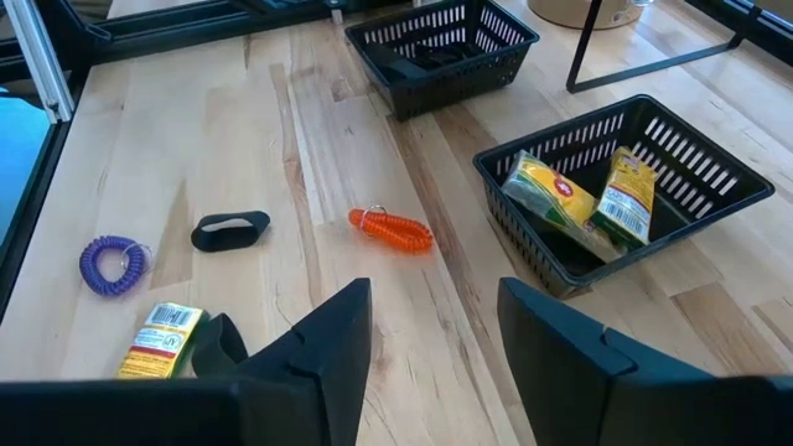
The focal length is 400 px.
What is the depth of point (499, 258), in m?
0.292
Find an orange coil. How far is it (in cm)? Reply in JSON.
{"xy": [405, 234], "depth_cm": 30.0}
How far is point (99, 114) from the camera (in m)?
0.428
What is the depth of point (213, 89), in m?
0.443
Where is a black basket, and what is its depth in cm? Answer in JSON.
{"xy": [441, 24], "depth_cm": 43.1}
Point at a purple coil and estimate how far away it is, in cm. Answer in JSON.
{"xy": [119, 243], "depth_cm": 31.1}
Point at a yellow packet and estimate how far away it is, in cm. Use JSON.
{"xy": [153, 358], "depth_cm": 24.4}
